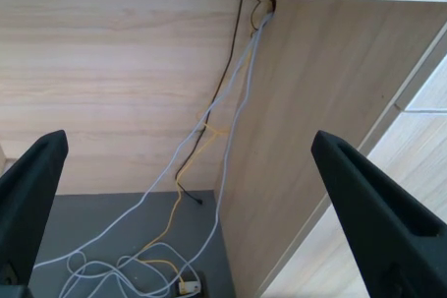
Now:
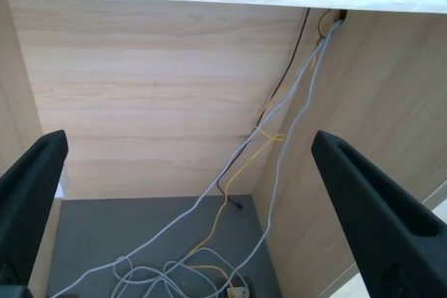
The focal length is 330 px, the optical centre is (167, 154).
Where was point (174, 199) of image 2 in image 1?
[134, 194]
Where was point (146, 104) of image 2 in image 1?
[92, 99]
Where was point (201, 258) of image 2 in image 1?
[156, 252]
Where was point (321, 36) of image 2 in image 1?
[255, 29]
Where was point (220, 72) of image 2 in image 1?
[161, 66]
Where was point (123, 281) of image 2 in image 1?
[75, 276]
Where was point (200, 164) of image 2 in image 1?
[156, 159]
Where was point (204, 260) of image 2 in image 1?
[158, 254]
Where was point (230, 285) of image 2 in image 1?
[180, 279]
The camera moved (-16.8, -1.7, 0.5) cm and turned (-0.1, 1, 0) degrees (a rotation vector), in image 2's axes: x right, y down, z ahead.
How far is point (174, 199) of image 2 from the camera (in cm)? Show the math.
Match in image 1: (134, 194)
Lens distortion: small
With the camera's turn undone = (134, 194) rotated by (0.1, -1, 0) degrees = (128, 193)
Parallax in x = 128 − 174 = -46 px
Pixels from centre = 128 − 167 = -39 px
Depth = (focal length × move right − pixels from centre × move ahead) ÷ parallax = (330 × (-16.8) − (-39) × 0.5) ÷ (-46) = (-5544 − (-19.5)) ÷ (-46) = -5524.5 ÷ (-46) = 120.1 cm
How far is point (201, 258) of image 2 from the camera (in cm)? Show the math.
Match in image 1: (156, 252)
Lens distortion: small
With the camera's turn undone = (156, 252) rotated by (0.1, -1, 0) degrees = (150, 251)
Parallax in x = 150 − 201 = -51 px
Pixels from centre = 150 − 167 = -17 px
Depth = (focal length × move right − pixels from centre × move ahead) ÷ parallax = (330 × (-16.8) − (-17) × 0.5) ÷ (-51) = (-5544 − (-8.5)) ÷ (-51) = -5535.5 ÷ (-51) = 108.5 cm
